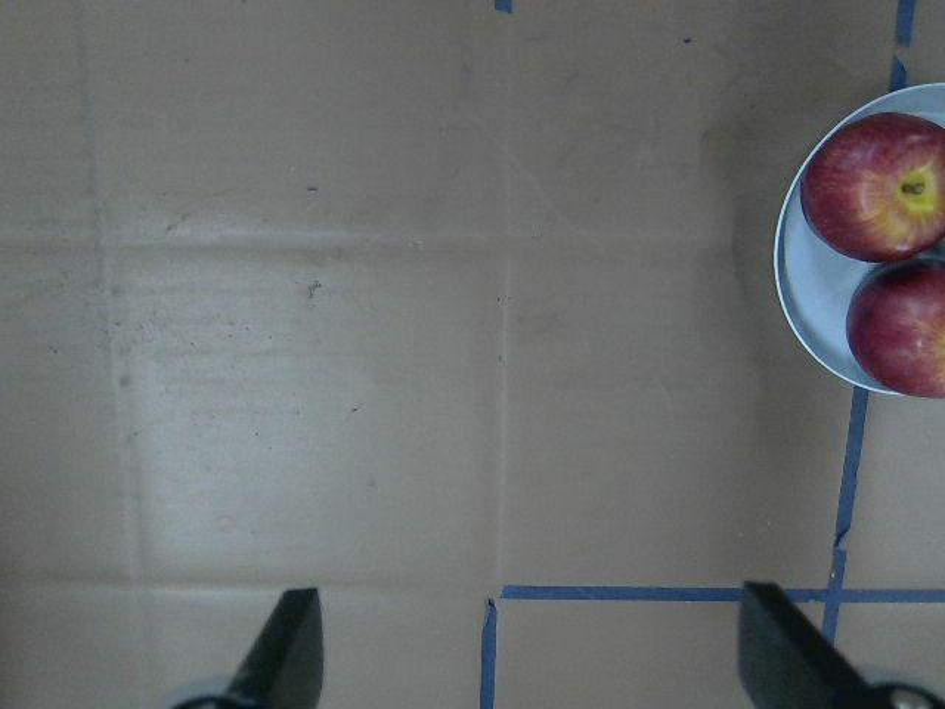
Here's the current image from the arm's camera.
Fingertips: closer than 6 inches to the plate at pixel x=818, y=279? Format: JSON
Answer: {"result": false}
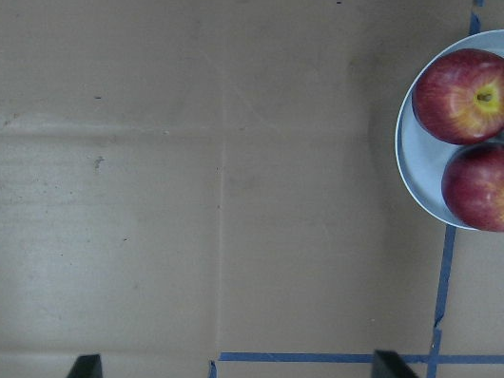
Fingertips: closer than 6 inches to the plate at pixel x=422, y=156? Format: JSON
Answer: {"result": false}
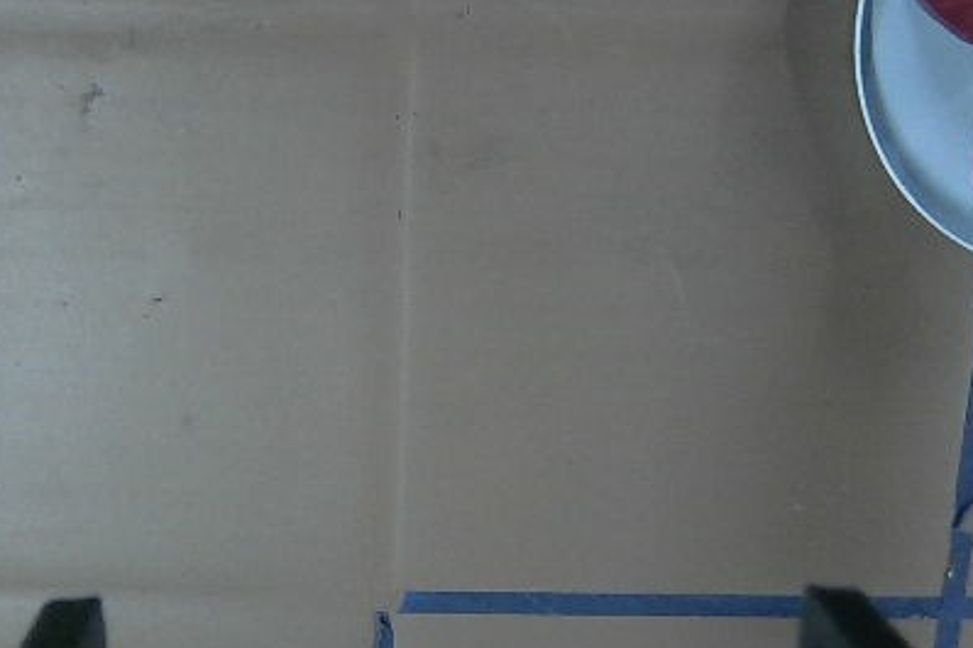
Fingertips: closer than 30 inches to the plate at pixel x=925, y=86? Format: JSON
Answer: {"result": true}
